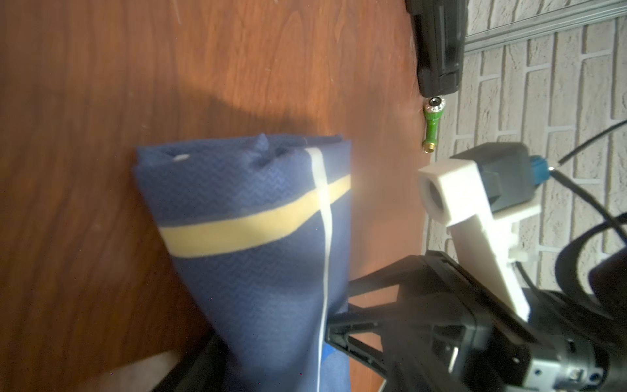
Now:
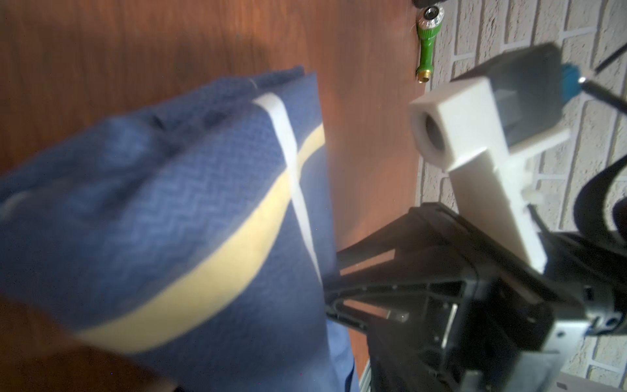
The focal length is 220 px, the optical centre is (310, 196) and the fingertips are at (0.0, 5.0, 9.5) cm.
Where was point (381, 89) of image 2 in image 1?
[392, 151]
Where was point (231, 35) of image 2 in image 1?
[307, 108]
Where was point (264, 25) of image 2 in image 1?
[324, 104]
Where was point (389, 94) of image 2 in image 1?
[398, 155]
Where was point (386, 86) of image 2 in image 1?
[397, 149]
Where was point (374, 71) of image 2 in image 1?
[388, 137]
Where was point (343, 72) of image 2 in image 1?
[366, 133]
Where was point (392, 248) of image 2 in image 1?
[396, 283]
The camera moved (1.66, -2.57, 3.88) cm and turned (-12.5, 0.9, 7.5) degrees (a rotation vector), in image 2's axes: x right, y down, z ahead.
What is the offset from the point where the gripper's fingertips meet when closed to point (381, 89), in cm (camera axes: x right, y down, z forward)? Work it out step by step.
In image 1: (392, 151)
Lens distortion: small
With the camera's turn undone = (392, 151) rotated by (12.5, -0.9, -7.5) degrees = (384, 87)
Shift in x = 384 - 381 = 3 px, too small to triangulate
Depth by eye: about 23.0 cm
Right of the camera: about 7.4 cm
Down from the camera: about -10.5 cm
From the fingertips = (right, down, depth) - fingertips = (7.4, -10.5, 23.0) - (0.0, 5.0, 9.5) = (7.4, -15.5, 13.5) cm
Between the fingers? no
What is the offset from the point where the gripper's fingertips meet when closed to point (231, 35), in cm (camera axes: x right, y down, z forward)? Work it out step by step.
In image 1: (307, 108)
Lens distortion: small
With the camera's turn undone = (307, 108) rotated by (12.5, -0.9, -7.5) degrees = (287, 48)
Shift in x = 287 - 231 = 56 px
Pixels from centre = 287 - 310 = -23 px
Depth = (focal length * move right - pixels from centre * move ahead) / shift = (220 * 1.66 - (-23) * 3.88) / 56 = (365.2 - (-89.24)) / 56 = 454.44 / 56 = 8.1 cm
Right of the camera: about -2.9 cm
Down from the camera: about -5.6 cm
From the fingertips = (right, down, depth) - fingertips = (-2.9, -5.6, 8.1) - (0.0, 5.0, 9.5) = (-2.9, -10.6, -1.4) cm
Between the fingers? no
